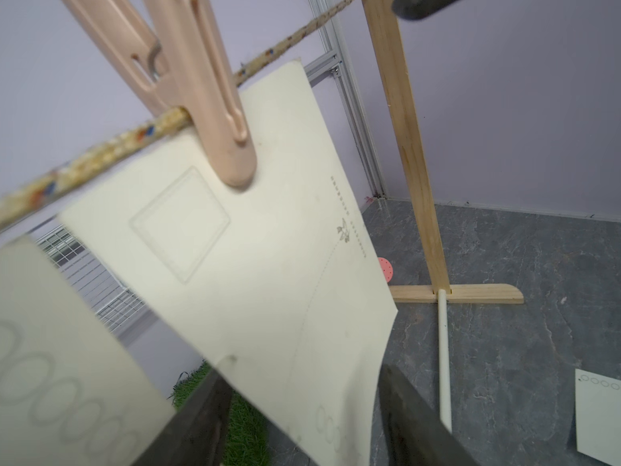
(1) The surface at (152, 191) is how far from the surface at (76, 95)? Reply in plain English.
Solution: It comes to 48.4 cm.
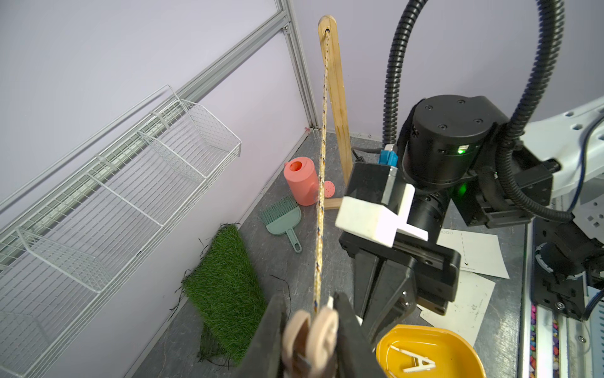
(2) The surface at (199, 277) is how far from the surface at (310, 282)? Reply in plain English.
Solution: It comes to 31.1 cm.
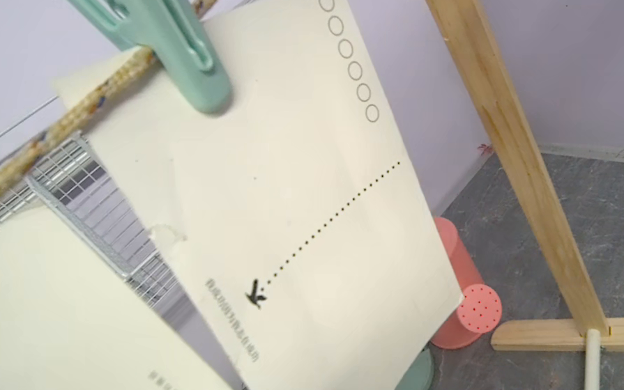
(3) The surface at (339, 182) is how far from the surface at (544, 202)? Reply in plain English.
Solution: It comes to 22.3 cm.
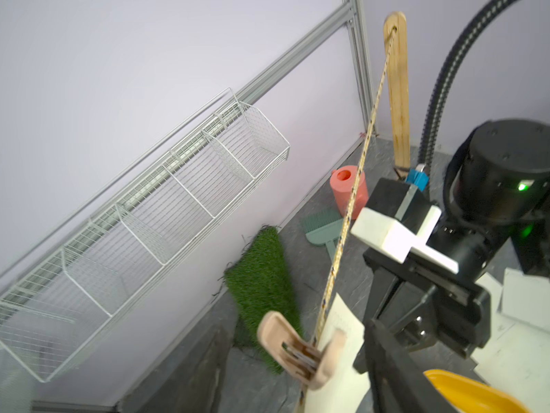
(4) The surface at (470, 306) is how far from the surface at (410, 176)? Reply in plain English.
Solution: It comes to 10.1 cm.
